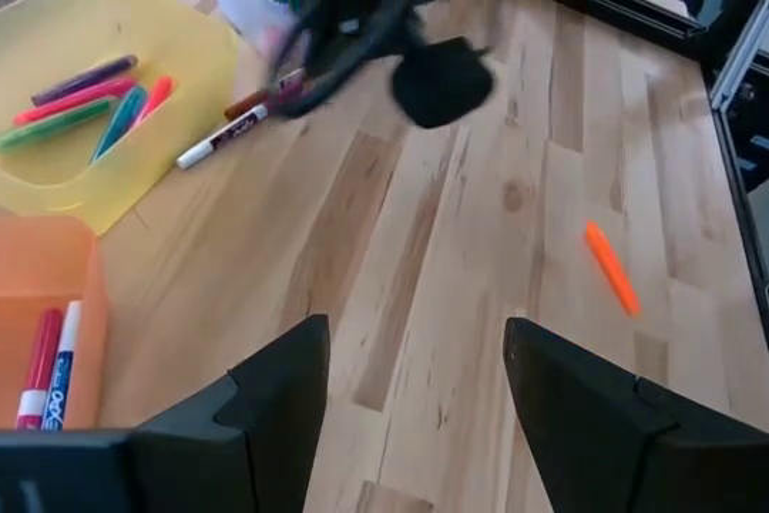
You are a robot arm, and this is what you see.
The purple marker at (117, 66) is how far from the camera? Round it.
14 inches
Let me know the depth of the yellow bin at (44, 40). Round it.
13 inches
which way to nudge the arm for the green marker at (63, 121), left or right
Left
How far do the fingertips need to slide left or right to match up with the yellow bin? Round it.
Left by 10 inches
Where does the purple marker at (117, 66) sit laterally compared with the fingertips? Round it.
Left by 9 inches
quick one: wrist camera frame, up or down for the fingers to point at the yellow bin
Up
